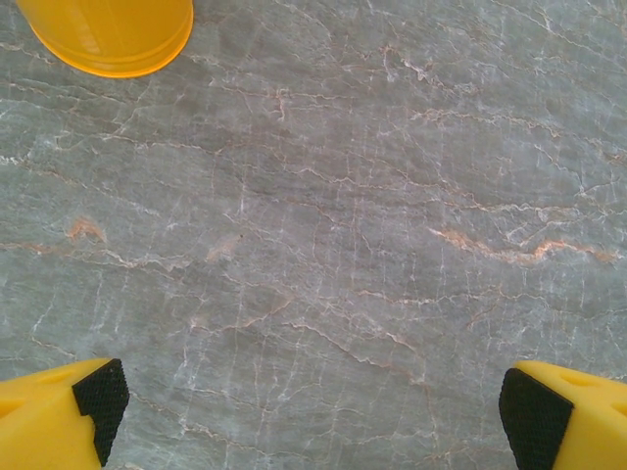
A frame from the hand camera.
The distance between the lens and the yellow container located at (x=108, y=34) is 19.0 centimeters.
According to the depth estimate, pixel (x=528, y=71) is 31.1 centimeters from the camera.
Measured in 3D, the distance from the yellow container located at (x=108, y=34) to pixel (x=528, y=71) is 30.6 centimeters.
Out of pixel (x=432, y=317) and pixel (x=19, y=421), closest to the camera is pixel (x=19, y=421).
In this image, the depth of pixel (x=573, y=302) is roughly 29.9 centimeters.
